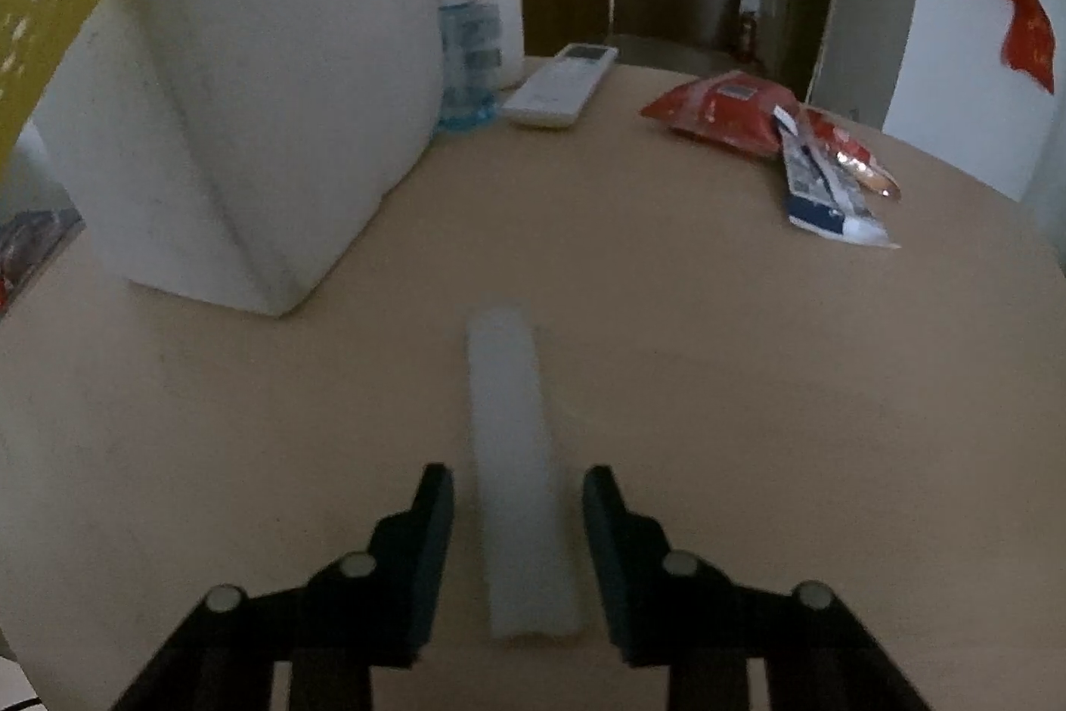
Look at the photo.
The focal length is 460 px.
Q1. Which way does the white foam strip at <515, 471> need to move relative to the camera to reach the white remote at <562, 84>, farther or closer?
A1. farther

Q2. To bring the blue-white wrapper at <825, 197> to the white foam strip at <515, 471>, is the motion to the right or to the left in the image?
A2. left

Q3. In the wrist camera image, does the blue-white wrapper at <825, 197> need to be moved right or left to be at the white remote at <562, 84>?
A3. left

